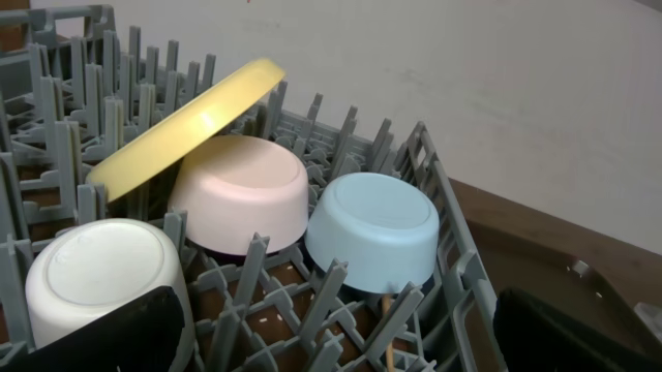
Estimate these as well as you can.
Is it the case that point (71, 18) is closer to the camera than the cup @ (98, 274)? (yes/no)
no

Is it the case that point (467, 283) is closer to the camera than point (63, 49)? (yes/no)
yes

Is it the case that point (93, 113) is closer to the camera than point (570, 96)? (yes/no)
yes

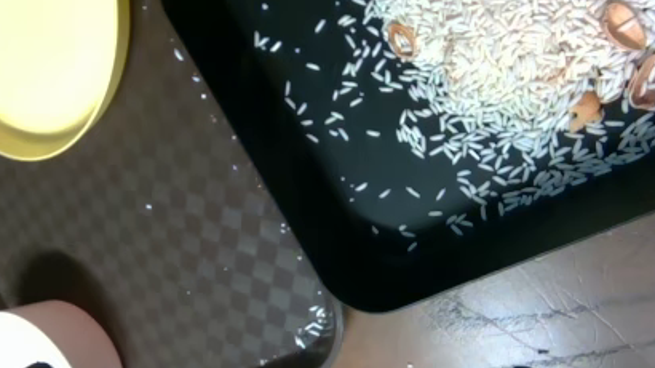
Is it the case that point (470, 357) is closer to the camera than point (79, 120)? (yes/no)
yes

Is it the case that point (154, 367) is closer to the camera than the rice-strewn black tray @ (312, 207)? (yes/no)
no

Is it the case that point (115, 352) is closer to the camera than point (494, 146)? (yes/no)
no

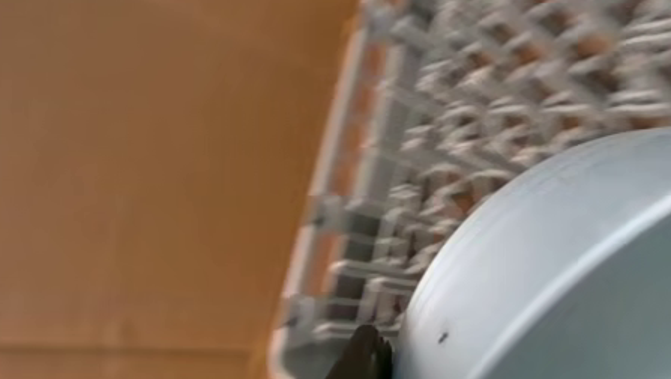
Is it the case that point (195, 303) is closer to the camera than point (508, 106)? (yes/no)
no

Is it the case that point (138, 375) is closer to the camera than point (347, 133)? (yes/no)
no

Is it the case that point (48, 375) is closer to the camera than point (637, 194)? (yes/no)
no

